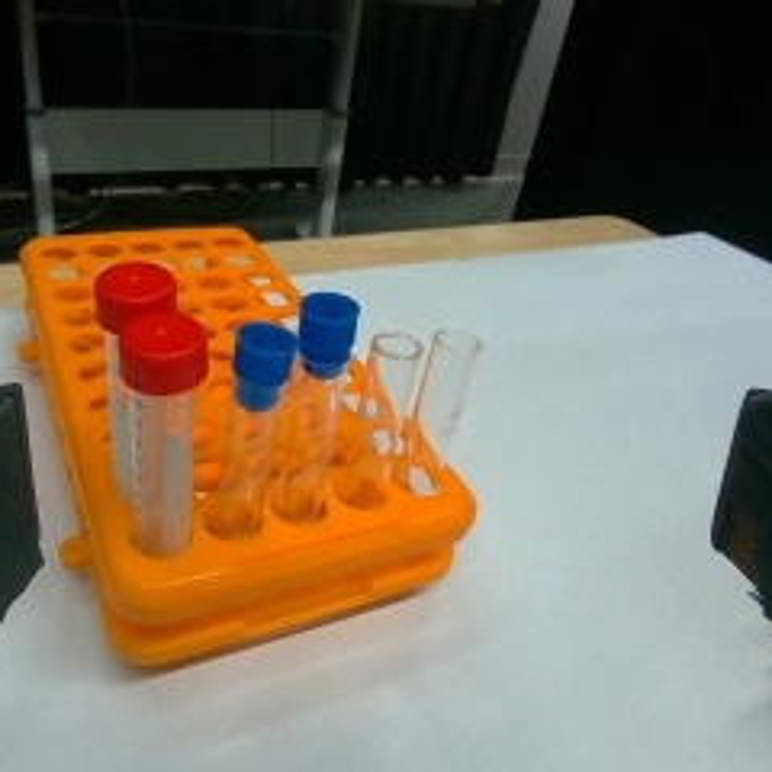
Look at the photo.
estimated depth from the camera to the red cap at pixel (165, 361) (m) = 0.160
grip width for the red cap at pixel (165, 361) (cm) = 1.9
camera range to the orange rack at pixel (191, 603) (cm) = 19.8
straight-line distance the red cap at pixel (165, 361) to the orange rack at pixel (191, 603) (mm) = 77
